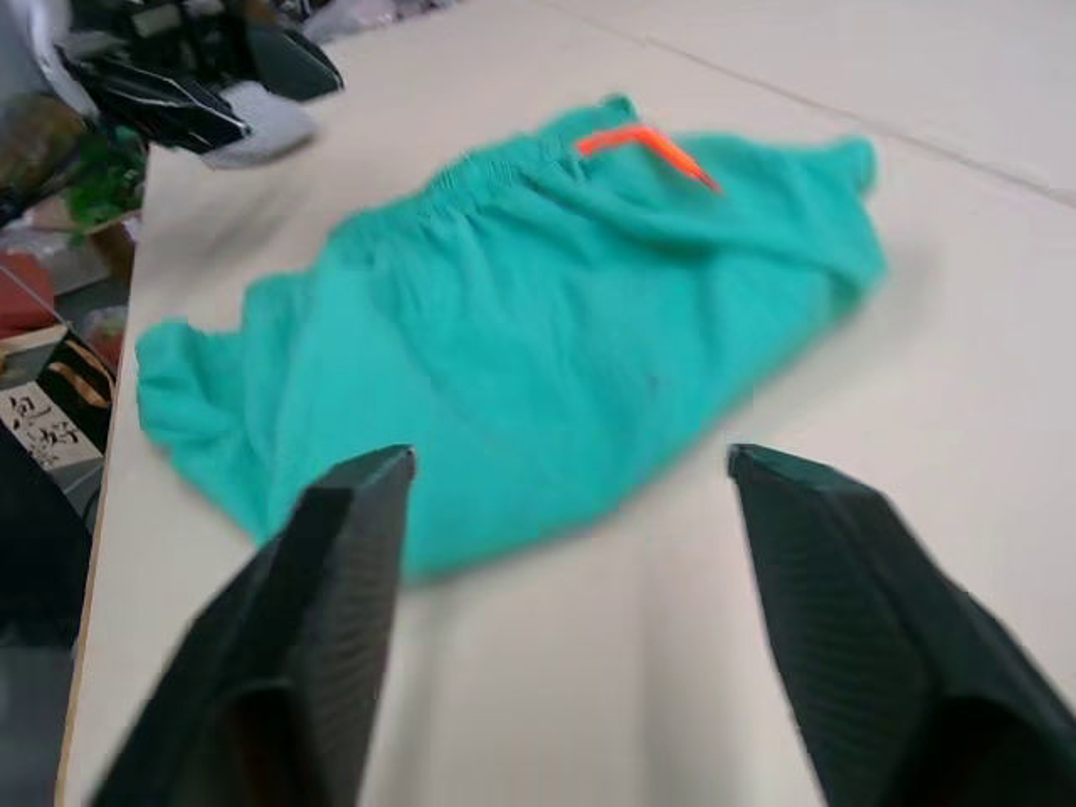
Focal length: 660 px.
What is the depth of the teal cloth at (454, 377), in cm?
24.0
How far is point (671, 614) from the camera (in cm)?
16.6
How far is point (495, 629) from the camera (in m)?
0.174
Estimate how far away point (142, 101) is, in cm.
27.1
